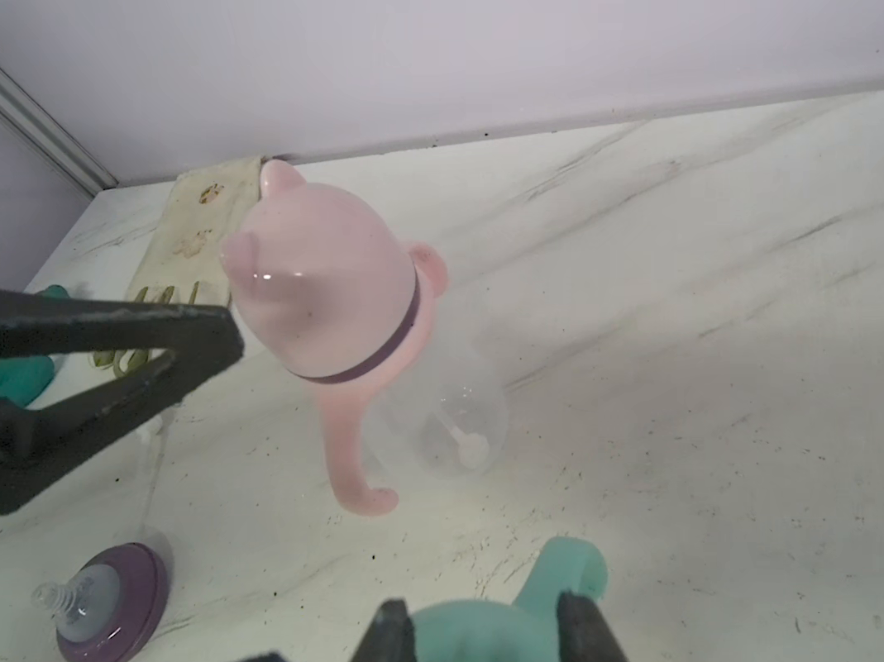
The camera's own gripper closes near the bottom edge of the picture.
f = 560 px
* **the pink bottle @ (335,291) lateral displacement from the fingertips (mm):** left by 54
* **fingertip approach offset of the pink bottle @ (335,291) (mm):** 117
